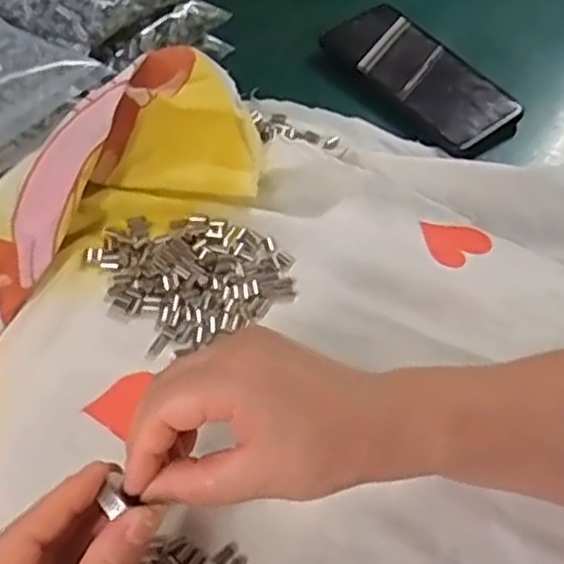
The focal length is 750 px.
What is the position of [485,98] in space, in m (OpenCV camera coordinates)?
(0.156, -0.141, 0.556)

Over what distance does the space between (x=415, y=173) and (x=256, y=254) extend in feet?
0.40

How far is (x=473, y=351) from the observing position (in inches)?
17.01

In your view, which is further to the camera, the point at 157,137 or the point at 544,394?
the point at 157,137

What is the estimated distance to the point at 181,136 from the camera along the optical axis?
0.48m

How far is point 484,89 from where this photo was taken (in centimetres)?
55.9

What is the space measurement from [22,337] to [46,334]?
13 mm

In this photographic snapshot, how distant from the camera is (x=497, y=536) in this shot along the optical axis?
0.37m

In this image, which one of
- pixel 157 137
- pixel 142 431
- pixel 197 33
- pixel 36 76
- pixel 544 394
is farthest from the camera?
pixel 197 33

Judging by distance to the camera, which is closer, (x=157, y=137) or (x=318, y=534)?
(x=318, y=534)

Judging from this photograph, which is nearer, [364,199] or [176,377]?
[176,377]

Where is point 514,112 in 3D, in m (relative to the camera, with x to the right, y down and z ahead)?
(0.175, -0.128, 0.547)

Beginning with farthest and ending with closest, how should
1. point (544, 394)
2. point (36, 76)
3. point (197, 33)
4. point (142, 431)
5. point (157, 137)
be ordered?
point (197, 33)
point (157, 137)
point (36, 76)
point (544, 394)
point (142, 431)

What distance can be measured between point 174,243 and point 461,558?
24.2cm

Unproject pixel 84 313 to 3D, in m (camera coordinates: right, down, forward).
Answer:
(-0.117, 0.018, 0.449)

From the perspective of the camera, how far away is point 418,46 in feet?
1.95

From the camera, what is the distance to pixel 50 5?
470 mm

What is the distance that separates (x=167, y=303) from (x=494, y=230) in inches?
8.55

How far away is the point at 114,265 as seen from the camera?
46.5 centimetres

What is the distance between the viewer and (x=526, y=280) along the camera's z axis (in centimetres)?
46.2

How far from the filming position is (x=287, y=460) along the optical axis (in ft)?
1.00

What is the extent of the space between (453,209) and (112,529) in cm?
30.4

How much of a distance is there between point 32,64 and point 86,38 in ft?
0.16
